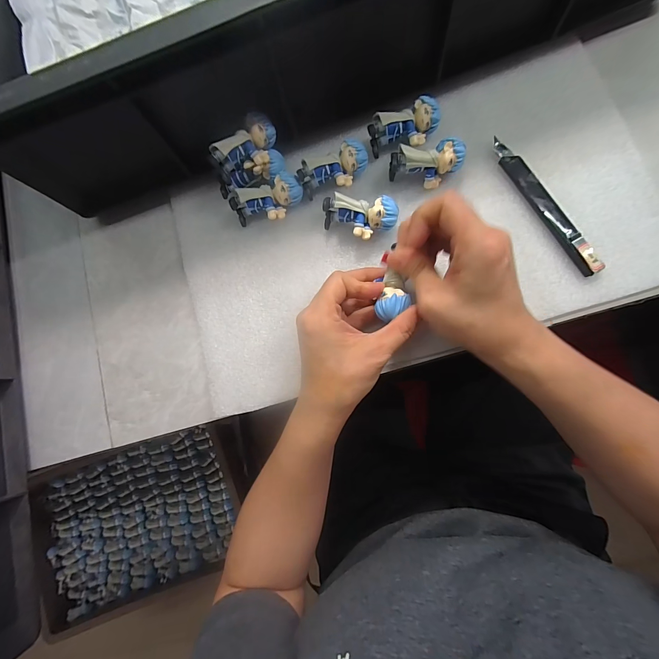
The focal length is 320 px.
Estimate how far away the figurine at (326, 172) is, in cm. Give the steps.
Edges: (299, 181), (367, 151)
True size ≈ 6.6 cm
Size in the image = √((367 - 299)² + (181 - 151)²) = 74 px
Distance = focal length × true size / size in the image = 320 × 6.6 / 74 = 28.5 cm
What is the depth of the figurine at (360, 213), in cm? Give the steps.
Edges: (322, 209), (398, 214)
True size ≈ 6.5 cm
Size in the image = √((398 - 322)² + (214 - 209)²) = 76 px
Distance = focal length × true size / size in the image = 320 × 6.5 / 76 = 27.4 cm
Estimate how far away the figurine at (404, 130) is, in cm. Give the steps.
Edges: (368, 134), (440, 112)
True size ≈ 6.6 cm
Size in the image = √((440 - 368)² + (134 - 112)²) = 75 px
Distance = focal length × true size / size in the image = 320 × 6.6 / 75 = 28.2 cm
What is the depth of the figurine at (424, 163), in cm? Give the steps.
Edges: (388, 169), (464, 160)
True size ≈ 6.5 cm
Size in the image = √((464 - 388)² + (169 - 160)²) = 77 px
Distance = focal length × true size / size in the image = 320 × 6.5 / 77 = 27.0 cm
